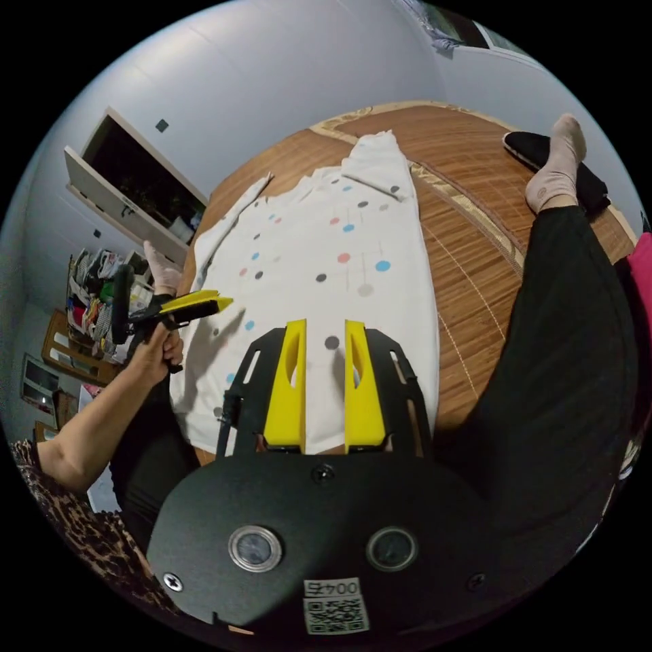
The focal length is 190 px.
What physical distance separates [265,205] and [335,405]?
0.569 m

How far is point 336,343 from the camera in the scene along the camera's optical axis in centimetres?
25.6

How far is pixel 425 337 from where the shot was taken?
0.209m

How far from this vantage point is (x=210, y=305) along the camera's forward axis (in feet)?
0.879

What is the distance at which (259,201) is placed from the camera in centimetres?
50.0

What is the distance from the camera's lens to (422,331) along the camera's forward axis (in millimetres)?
213

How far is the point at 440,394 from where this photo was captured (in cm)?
18.7

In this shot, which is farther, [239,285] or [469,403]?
[239,285]

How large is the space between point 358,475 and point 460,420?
194mm

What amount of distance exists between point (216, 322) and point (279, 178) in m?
0.580

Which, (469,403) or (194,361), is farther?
(194,361)

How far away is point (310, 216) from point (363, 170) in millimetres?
188

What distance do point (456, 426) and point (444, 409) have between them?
0.025 meters

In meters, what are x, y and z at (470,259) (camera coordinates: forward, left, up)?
(0.216, -0.201, 0.103)

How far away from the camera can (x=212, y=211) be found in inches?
29.72

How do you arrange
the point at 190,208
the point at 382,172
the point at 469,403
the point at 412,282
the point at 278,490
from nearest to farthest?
the point at 278,490, the point at 469,403, the point at 412,282, the point at 382,172, the point at 190,208

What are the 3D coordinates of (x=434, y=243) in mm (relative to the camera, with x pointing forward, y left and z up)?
(246, -160, 134)

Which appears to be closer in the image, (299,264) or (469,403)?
(469,403)

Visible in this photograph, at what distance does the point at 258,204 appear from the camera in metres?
0.497

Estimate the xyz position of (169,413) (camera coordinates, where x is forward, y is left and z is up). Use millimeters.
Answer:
(326, 371, -191)

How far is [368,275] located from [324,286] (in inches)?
2.76

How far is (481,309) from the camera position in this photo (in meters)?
0.193

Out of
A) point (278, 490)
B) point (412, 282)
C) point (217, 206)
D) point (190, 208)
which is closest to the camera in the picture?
point (278, 490)
